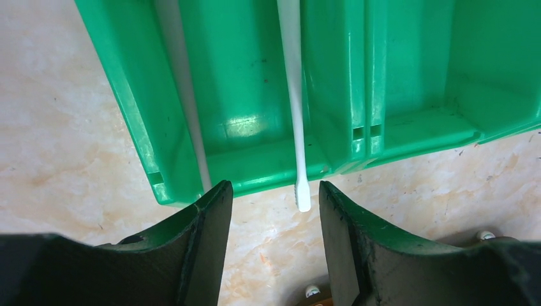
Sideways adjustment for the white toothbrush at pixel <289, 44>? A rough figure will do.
1 cm right.
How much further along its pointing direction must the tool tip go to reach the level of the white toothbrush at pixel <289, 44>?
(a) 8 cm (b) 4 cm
a
